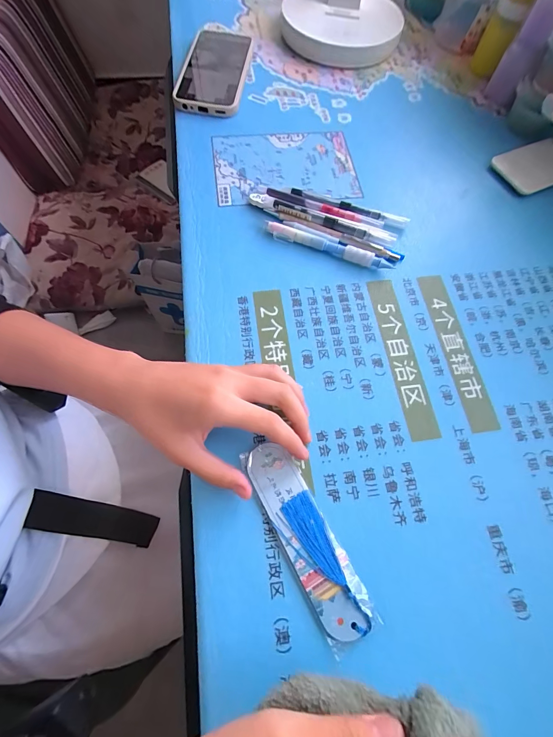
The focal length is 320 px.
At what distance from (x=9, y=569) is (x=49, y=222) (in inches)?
46.43

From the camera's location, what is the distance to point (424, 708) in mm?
139

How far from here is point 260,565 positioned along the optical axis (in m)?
0.225

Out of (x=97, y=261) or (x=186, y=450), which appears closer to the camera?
(x=186, y=450)

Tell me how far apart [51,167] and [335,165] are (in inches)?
46.15

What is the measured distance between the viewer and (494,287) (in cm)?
32.5

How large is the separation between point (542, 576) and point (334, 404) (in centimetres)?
19.0

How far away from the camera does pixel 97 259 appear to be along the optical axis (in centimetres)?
108.2

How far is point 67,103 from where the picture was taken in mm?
1113

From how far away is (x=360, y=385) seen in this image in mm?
278

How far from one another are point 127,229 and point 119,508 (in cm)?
107.4

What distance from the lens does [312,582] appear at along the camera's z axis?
0.716 feet

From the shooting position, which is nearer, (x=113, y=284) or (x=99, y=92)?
(x=113, y=284)

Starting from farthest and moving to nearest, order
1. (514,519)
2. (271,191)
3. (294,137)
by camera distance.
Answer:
1. (294,137)
2. (271,191)
3. (514,519)

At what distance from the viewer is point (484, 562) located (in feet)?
0.762

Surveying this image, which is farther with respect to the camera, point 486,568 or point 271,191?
point 271,191

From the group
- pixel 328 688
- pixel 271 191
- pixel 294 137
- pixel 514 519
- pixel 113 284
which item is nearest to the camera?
pixel 328 688

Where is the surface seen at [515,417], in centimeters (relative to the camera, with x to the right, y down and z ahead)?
(20.5, 4.2, 27.5)

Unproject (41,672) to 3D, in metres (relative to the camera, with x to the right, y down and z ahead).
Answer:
(-0.234, 0.302, 0.319)

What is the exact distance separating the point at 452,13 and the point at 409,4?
12.9 cm

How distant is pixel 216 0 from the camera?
494 mm

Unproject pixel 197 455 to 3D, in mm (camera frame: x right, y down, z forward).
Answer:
(-54, 59, 219)

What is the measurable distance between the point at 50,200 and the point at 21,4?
526 millimetres
